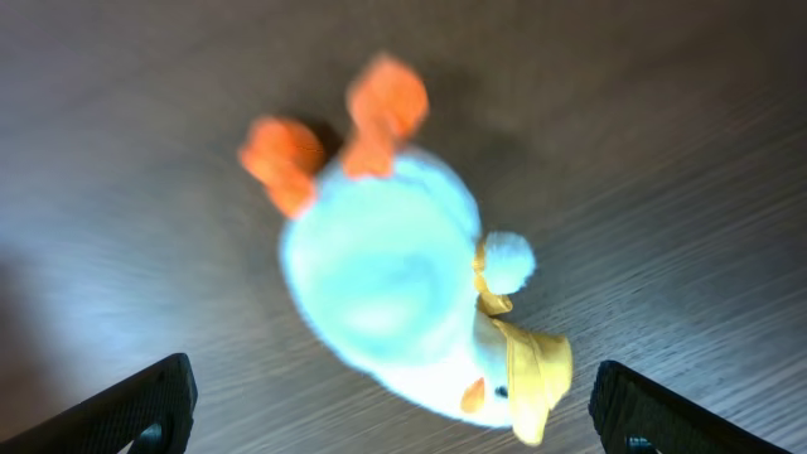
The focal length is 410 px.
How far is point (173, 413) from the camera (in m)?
0.08
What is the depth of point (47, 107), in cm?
18.2
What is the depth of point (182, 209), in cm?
18.7
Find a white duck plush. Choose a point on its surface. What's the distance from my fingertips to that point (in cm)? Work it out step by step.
Where the fingertips would meet: at (398, 375), depth: about 9.5 cm
White duck plush: at (399, 276), depth: about 13.5 cm
Ahead = object depth - fingertip depth = 13.5 - 9.5 = 4.0 cm
Right of the fingertips: about 0.0 cm
Down from the fingertips: about -1.8 cm
Distance = sqrt(ahead^2 + right^2 + down^2) = sqrt(4.0^2 + 0.0^2 + (-1.8)^2) = 4.4 cm
